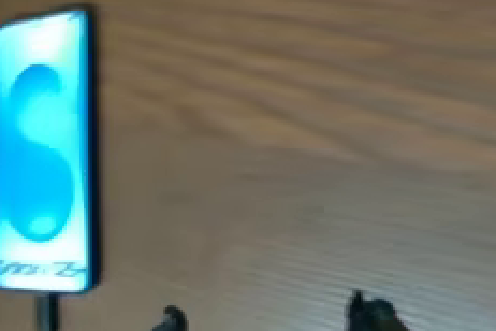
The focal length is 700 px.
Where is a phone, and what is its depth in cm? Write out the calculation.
Pixel: (48, 239)
Edges: (43, 14), (47, 291)
Size in pixels = √((47 - 43)² + (291 - 14)²) = 277 px
True size ≈ 15.7 cm
Distance from the camera = focal length × true size / size in pixels = 700 × 15.7 / 277 = 39.7 cm
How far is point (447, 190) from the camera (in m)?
0.30
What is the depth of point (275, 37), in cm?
34.1
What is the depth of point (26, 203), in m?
0.40
